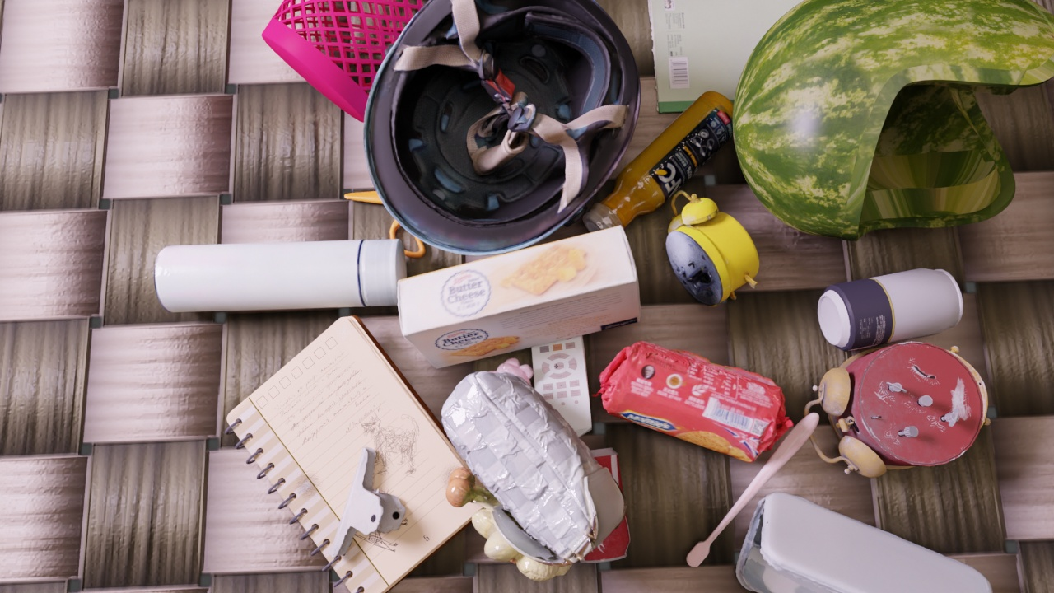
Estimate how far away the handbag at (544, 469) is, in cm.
63.2
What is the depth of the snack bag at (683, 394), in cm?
70.0
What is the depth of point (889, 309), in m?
0.691
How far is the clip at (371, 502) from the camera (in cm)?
67.4
